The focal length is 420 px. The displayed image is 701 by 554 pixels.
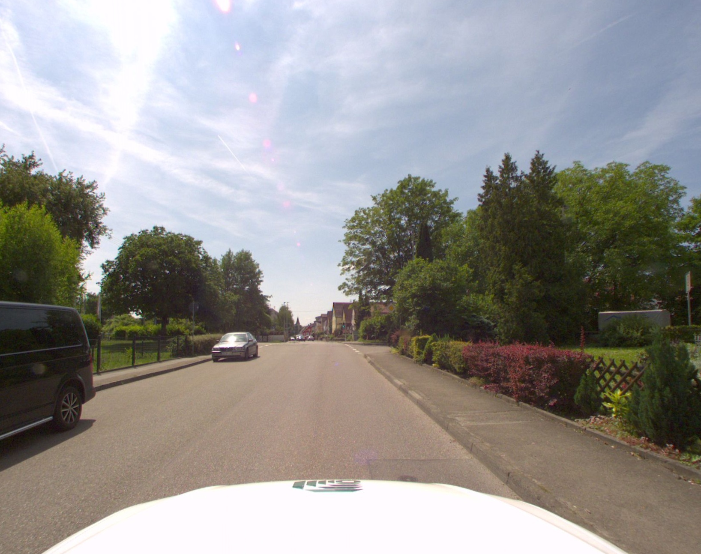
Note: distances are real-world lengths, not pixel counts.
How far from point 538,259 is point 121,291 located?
3110cm

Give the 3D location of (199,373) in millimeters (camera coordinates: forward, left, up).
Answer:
(13910, 5292, -3343)

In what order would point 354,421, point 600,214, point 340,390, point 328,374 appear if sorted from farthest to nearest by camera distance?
point 600,214, point 328,374, point 340,390, point 354,421

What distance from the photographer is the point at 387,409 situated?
24.5 ft

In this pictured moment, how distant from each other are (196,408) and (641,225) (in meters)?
35.2

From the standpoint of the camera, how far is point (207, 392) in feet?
30.9

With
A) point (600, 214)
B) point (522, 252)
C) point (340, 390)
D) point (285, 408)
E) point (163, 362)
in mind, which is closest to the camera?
point (285, 408)

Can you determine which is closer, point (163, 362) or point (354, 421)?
point (354, 421)

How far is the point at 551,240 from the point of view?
2374cm

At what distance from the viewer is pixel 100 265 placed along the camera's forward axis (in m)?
31.6

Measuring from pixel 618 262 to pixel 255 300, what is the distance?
49.4 meters

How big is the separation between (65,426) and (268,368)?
964 centimetres

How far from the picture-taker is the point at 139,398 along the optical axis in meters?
8.84

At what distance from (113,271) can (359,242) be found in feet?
74.4

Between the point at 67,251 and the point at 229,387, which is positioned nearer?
the point at 229,387

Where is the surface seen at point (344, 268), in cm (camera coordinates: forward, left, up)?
(4591, 83, 72)

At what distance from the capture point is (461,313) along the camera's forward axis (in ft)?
56.0

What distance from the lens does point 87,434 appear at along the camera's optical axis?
5690 mm

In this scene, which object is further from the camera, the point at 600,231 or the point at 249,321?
the point at 249,321

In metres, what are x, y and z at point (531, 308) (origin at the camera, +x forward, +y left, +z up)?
(21.26, -8.90, -1.62)

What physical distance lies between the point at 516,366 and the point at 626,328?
16472 millimetres

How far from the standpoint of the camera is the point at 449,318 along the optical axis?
16.8 metres

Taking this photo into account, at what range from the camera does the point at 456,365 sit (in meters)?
10.5
